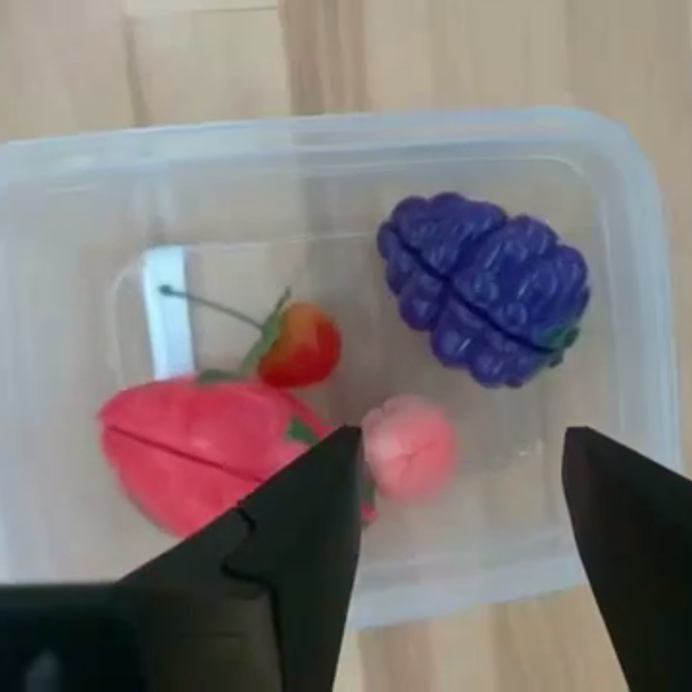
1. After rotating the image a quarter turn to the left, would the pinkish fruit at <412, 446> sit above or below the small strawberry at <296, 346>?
Above.
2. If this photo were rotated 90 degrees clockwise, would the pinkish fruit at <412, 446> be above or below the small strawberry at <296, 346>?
Below.
